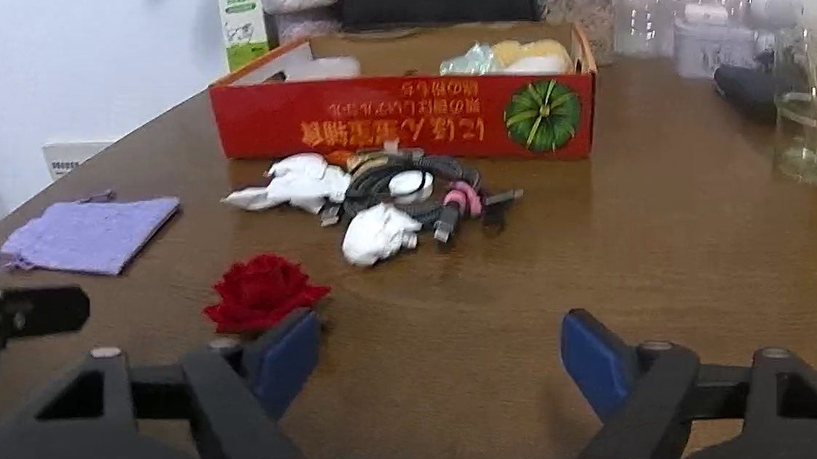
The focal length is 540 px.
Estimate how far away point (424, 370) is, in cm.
23.1
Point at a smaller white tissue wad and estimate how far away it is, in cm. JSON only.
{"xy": [379, 231], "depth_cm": 30.2}
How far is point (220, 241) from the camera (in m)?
0.344
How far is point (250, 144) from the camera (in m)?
0.460
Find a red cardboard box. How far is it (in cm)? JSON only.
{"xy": [399, 101], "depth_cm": 41.6}
